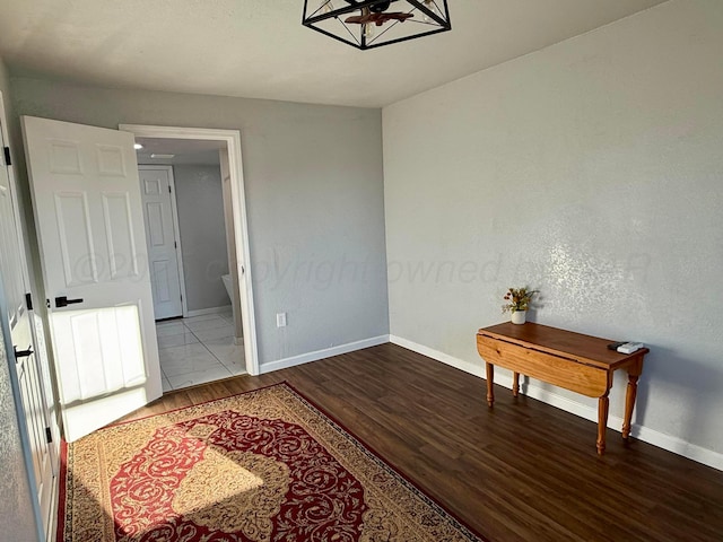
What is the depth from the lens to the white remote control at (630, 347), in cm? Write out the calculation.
Edges: (617, 351), (643, 344)
True size parallel to the image plane ~ 15.5 cm
Apparent size = sqrt((643 - 617)**2 + (351 - 344)**2) = 27 px
Focal length ~ 450 px
Distance from the camera = focal length * true size / apparent size = 450 * 15.5 / 27 = 258.3 cm
